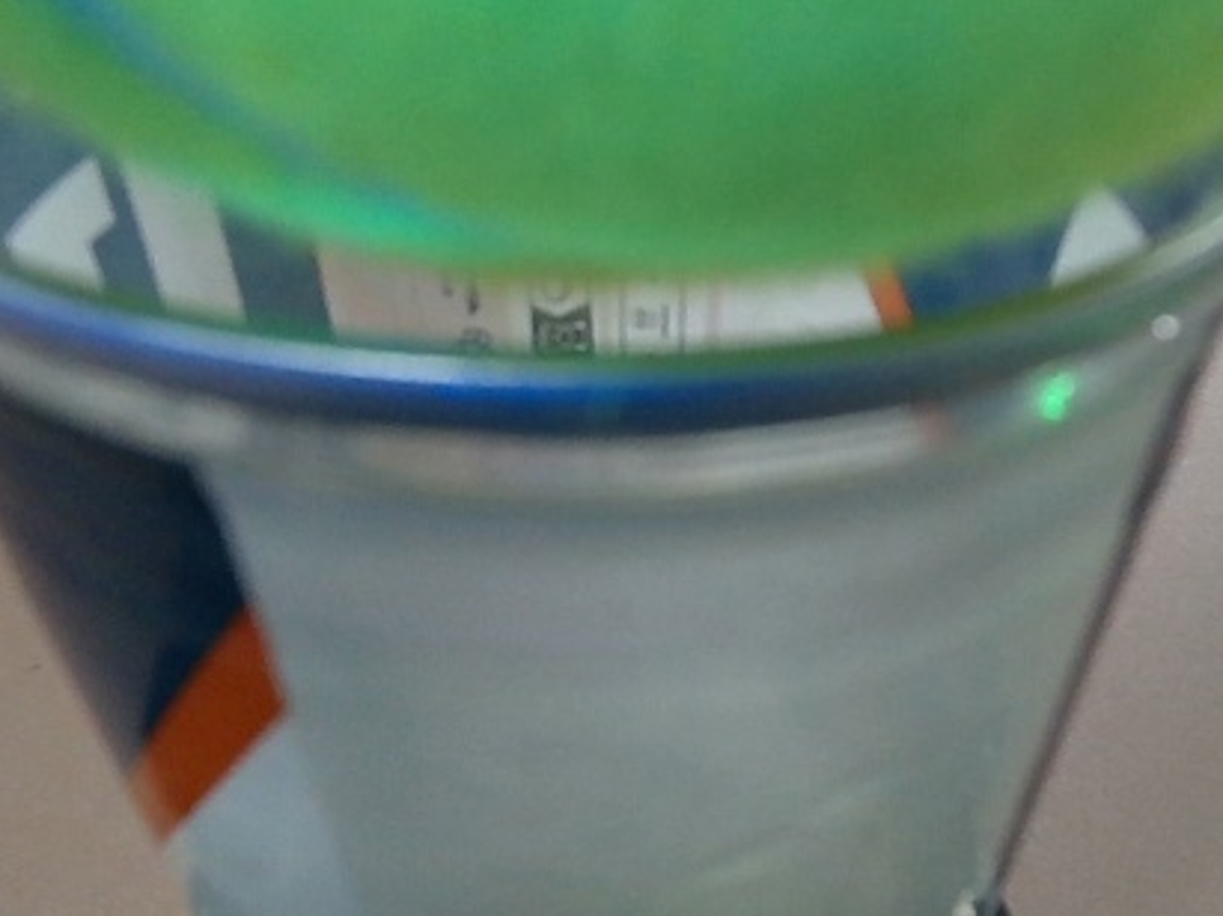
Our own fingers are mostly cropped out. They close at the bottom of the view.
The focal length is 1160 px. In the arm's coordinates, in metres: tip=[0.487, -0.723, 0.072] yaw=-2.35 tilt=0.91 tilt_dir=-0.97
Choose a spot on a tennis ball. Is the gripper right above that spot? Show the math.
Tennis ball: pixel (507, 7)
Going straight down, the gripper lands at: (627, 909)
Gap right in the image ≈ -0.035 m
Gap up in the image ≈ 0.068 m
Image right, in the arm's axes = (cos(yaw), sin(yaw)) = (cos(-2.35), sin(-2.35)) = (-0.703, -0.711)
Image up, in the arm's axes = (-sin(yaw), cos(yaw)) = (0.711, -0.703)
Move = gap right × image right + gap up × image up = -0.035 × (-0.703, -0.711) + 0.068 × (0.711, -0.703) = (0.073, -0.023) m
Target = tip + move = (0.487, -0.723) + (0.073, -0.023) = (0.560, -0.746) m
Length of the move = √(0.073² + (-0.023)²) = 0.077 m
Lined up (within 0.02 m)? 0.077 ≥ 0.02, so no
